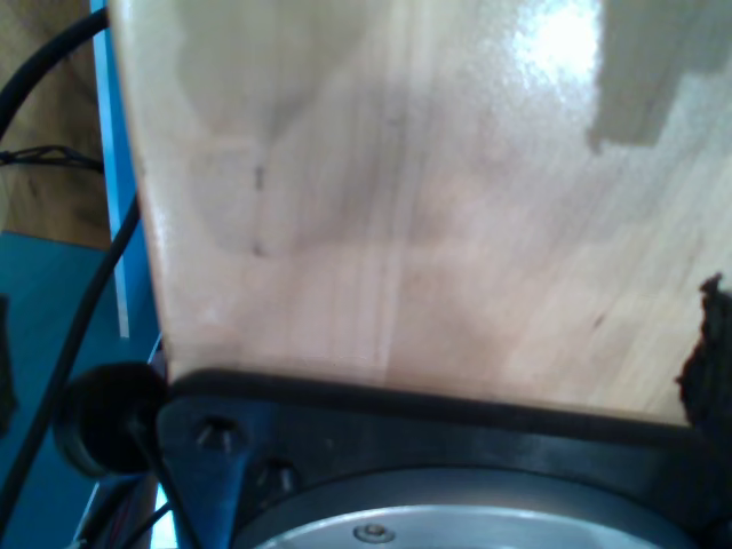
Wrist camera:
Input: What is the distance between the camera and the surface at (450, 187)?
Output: 107 millimeters
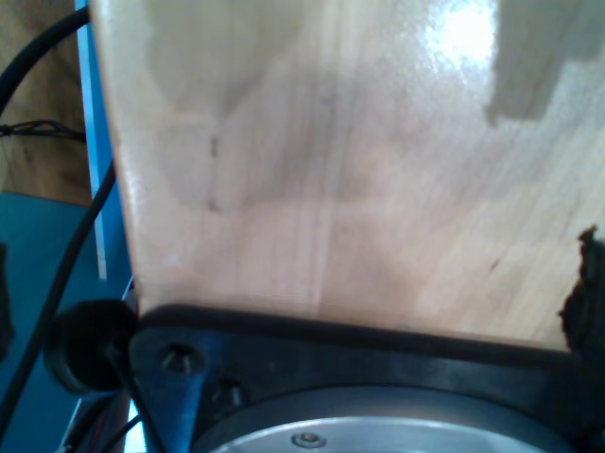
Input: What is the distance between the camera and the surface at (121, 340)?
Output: 154 millimeters
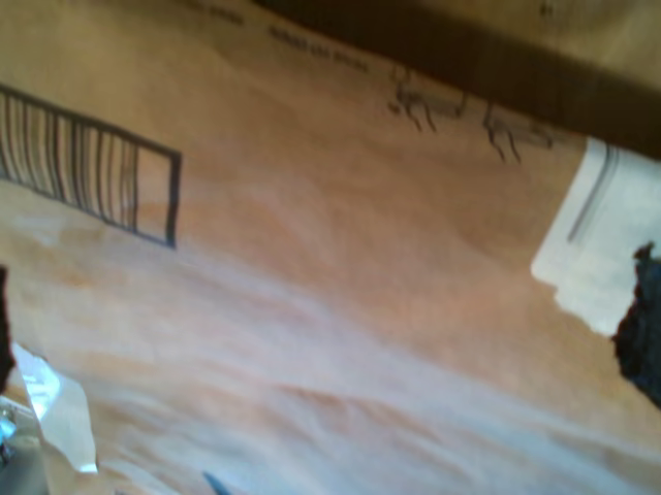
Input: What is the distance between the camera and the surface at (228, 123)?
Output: 162 millimeters
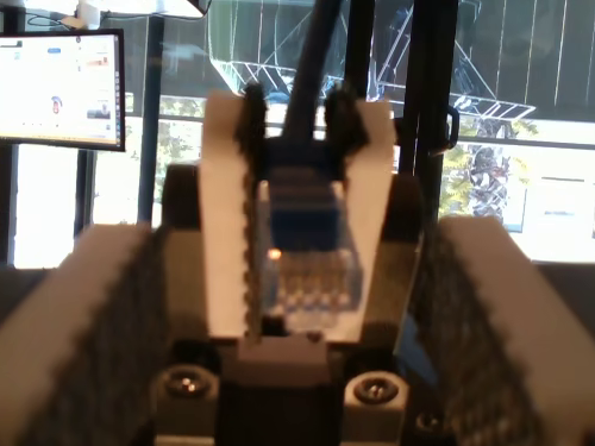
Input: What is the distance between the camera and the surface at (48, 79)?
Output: 2121 millimeters
